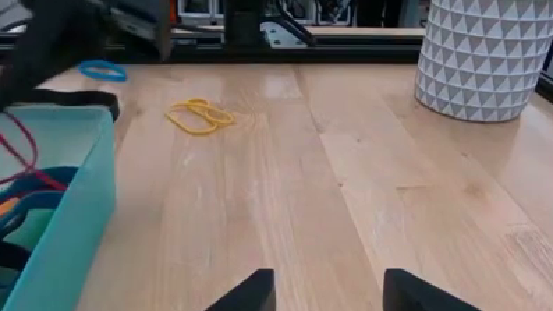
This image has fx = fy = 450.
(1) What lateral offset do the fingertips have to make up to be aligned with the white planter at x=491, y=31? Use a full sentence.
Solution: The horizontal offset in the image from the tool tip to the white planter at x=491, y=31 is 18.8 centimeters right.
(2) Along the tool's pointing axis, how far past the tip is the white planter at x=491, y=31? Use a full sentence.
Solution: Looking down the gripper's axis, the fingertips are behind the white planter at x=491, y=31 by 36.9 centimeters.
